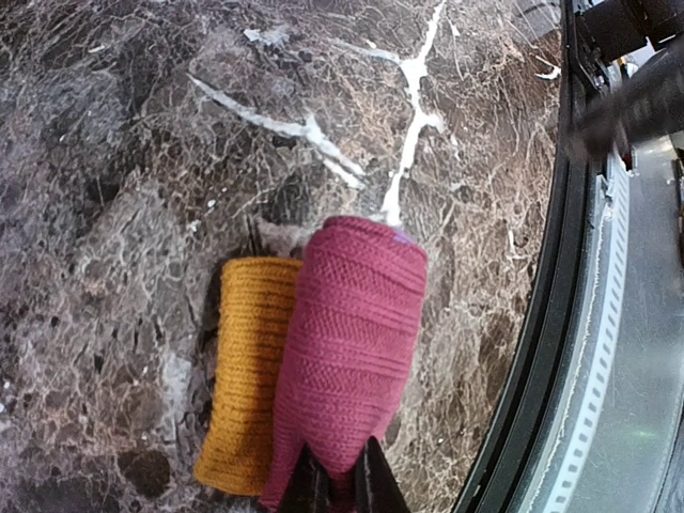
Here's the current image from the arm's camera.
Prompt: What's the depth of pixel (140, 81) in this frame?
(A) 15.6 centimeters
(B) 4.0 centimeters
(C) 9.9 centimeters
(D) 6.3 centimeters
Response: C

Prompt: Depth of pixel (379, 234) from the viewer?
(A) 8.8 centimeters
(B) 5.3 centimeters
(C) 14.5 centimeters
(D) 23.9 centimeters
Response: A

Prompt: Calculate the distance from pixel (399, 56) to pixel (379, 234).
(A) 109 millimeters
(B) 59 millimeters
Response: A

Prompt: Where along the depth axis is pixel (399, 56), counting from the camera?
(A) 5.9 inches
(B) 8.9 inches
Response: A

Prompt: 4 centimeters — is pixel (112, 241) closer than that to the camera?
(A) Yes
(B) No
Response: B

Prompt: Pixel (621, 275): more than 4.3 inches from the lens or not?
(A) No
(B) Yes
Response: B

